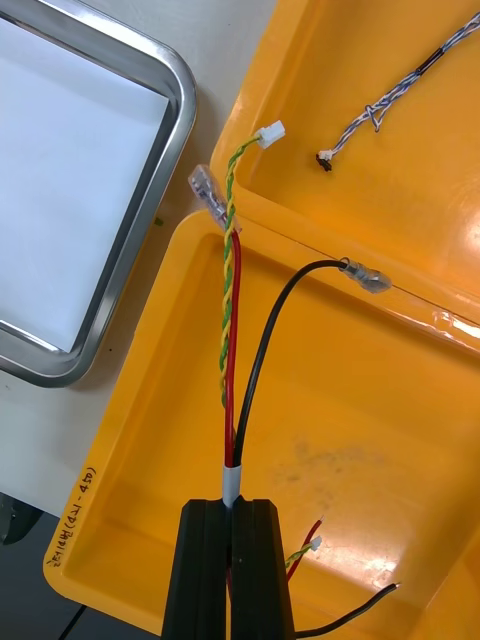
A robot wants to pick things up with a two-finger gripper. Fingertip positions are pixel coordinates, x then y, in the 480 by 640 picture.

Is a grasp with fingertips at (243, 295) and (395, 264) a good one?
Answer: No

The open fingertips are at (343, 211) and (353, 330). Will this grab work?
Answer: Yes

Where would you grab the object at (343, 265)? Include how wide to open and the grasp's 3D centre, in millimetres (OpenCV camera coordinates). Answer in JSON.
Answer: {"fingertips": [[329, 234], [347, 309]], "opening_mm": 40, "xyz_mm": [54, -24, 200]}

